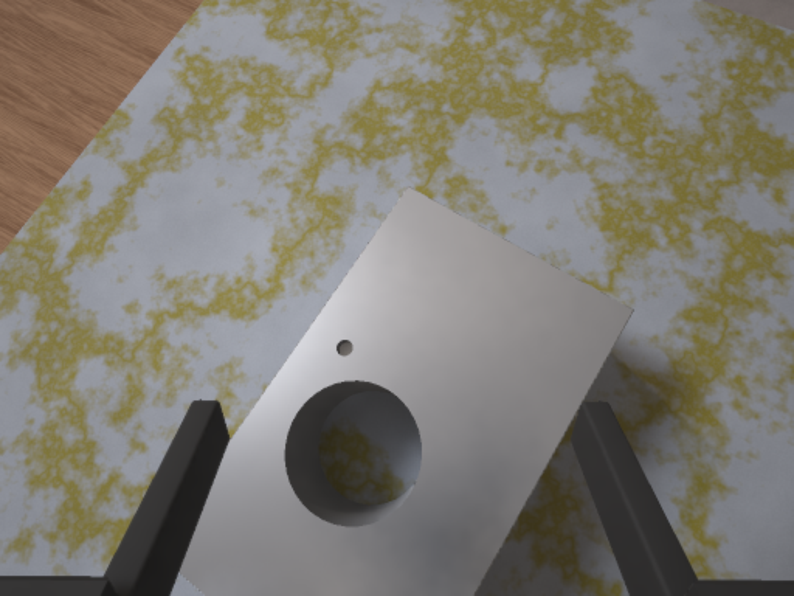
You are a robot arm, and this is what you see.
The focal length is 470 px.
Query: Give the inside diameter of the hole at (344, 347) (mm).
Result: 6
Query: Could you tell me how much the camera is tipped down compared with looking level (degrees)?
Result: 74
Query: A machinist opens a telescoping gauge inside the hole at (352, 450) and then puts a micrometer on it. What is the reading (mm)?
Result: 48
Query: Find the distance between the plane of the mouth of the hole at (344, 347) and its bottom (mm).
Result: 5
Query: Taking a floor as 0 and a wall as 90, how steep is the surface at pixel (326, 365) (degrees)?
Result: 0
